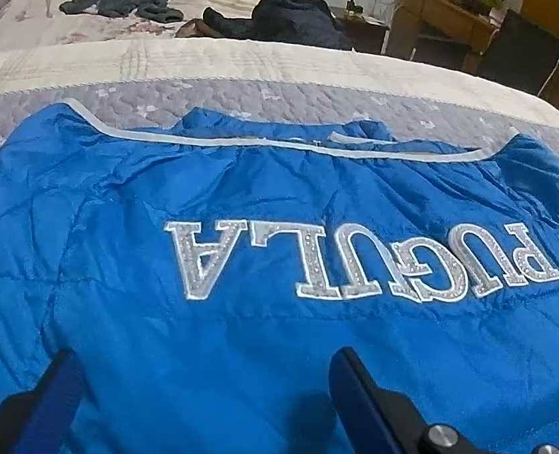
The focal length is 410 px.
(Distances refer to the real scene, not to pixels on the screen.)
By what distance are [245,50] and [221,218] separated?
41.2 cm

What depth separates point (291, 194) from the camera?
22.0 cm

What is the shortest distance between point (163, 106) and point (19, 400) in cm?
32.9

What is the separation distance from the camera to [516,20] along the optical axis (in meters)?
1.50

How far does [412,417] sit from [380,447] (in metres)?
0.01

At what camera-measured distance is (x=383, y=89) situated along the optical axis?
494 mm

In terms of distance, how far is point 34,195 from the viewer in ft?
0.57

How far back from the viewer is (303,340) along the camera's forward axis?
0.489 feet

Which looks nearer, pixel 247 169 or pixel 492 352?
pixel 492 352

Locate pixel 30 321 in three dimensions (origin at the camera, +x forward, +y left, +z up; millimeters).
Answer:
(129, 92, -35)

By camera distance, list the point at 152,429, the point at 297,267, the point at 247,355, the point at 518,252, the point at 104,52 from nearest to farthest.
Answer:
the point at 152,429 → the point at 247,355 → the point at 297,267 → the point at 518,252 → the point at 104,52

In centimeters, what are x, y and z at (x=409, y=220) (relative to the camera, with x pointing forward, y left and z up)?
(22.3, -7.4, 0.4)

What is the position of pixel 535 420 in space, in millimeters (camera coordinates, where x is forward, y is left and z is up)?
(135, -113, -77)

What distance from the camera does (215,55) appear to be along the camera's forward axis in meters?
0.49

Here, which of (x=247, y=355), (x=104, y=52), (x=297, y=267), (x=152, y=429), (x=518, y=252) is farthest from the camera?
(x=104, y=52)

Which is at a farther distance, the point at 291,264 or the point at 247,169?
the point at 247,169

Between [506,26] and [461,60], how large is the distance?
339mm

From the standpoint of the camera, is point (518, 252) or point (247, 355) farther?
point (518, 252)

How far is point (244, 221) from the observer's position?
7.72 inches

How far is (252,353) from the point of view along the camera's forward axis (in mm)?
142

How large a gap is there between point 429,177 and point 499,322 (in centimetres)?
12.0

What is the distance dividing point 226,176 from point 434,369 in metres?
0.15

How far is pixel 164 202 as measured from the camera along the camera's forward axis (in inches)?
7.73
